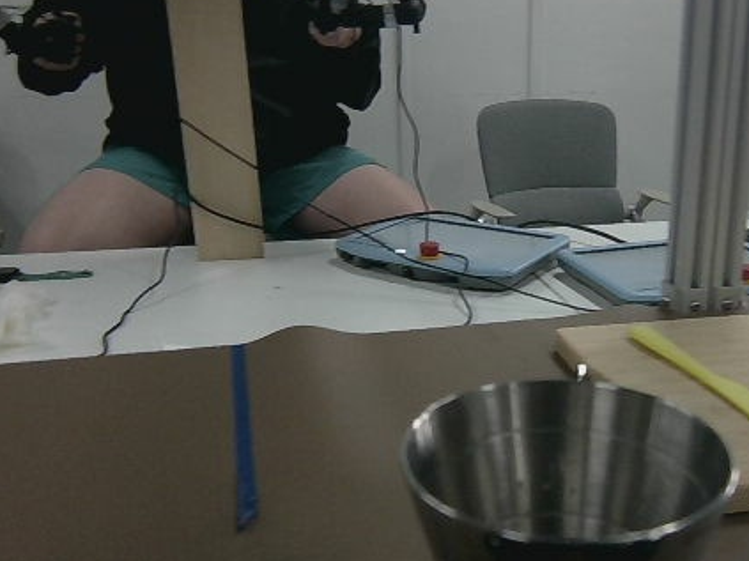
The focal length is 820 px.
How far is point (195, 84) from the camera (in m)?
1.132
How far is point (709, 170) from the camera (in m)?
0.680
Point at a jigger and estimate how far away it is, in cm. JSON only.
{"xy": [572, 498], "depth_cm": 14.4}
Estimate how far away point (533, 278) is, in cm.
115.4
